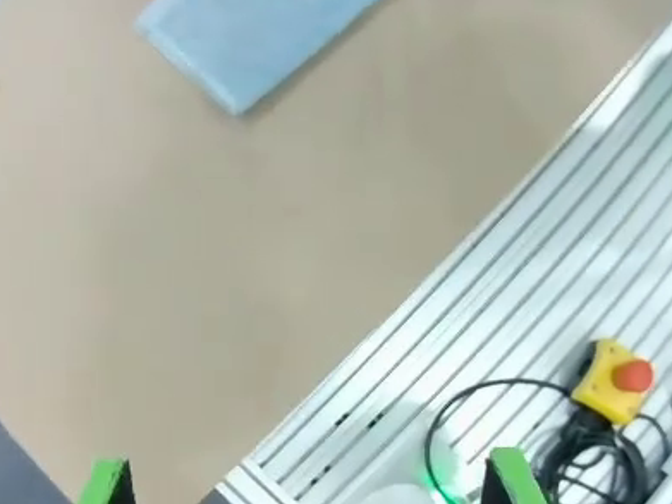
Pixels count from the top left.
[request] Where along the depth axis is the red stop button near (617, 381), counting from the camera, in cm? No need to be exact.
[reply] 64 centimeters
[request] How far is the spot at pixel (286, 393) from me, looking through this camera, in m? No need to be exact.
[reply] 0.60 meters
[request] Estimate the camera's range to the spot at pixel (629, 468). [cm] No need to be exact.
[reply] 70 centimeters
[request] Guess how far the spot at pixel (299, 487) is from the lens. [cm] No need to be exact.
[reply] 72 centimeters
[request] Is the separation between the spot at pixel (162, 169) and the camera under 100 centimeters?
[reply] yep
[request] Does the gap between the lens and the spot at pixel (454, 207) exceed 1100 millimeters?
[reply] nope
